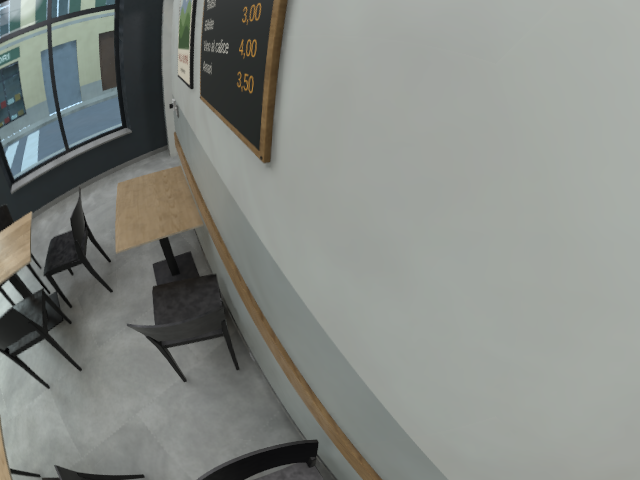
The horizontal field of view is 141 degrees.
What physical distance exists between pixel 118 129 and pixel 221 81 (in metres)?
3.780

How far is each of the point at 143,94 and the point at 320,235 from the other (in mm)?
3963

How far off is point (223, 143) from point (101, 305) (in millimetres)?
1908

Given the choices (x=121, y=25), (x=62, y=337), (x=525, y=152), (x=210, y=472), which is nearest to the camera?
(x=525, y=152)

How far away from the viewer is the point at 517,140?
13.5 cm

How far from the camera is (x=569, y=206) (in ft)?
0.379

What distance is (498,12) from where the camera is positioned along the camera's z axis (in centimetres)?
10.1

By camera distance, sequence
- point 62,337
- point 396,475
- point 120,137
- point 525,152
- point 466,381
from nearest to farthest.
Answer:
point 525,152 → point 466,381 → point 396,475 → point 62,337 → point 120,137

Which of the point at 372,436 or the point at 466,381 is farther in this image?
the point at 372,436

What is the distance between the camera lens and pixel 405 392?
32.3cm

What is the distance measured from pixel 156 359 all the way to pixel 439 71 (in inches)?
77.76

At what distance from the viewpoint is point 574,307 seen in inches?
4.79

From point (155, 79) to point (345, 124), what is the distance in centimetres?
402.6

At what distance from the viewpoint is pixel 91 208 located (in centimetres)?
231.5

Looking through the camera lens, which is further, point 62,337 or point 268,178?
point 62,337

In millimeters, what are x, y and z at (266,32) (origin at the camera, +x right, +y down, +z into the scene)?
(-84, -326, 313)

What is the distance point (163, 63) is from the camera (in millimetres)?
2413

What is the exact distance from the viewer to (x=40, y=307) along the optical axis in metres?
0.955

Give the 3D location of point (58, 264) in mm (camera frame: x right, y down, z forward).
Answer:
(-1923, 180, 1221)

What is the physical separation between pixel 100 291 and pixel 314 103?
2.369 meters

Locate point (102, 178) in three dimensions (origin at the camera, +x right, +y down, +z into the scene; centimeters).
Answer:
(-315.1, -89.1, 278.1)

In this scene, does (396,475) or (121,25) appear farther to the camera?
(121,25)

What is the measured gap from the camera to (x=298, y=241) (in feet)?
1.517
